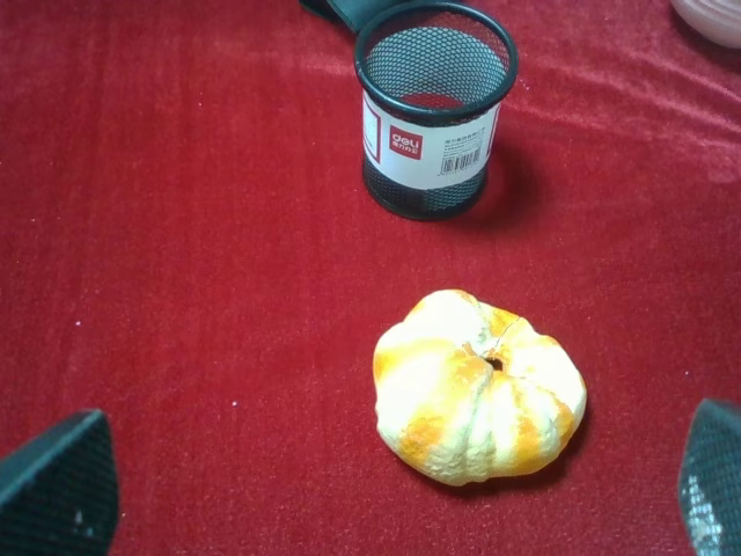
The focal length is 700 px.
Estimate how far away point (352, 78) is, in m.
0.517
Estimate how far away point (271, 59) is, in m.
0.526
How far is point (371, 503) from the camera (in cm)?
35.8
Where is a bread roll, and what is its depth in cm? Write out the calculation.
Pixel: (478, 387)
Opposite edges: (379, 339), (561, 449)
Apparent span = √((561 − 379)² + (449 − 339)²) = 213 px
Physical span ≈ 10.6 cm
Distance from the camera = focal length × physical span / apparent span = 700 × 10.6 / 213 = 34.8 cm
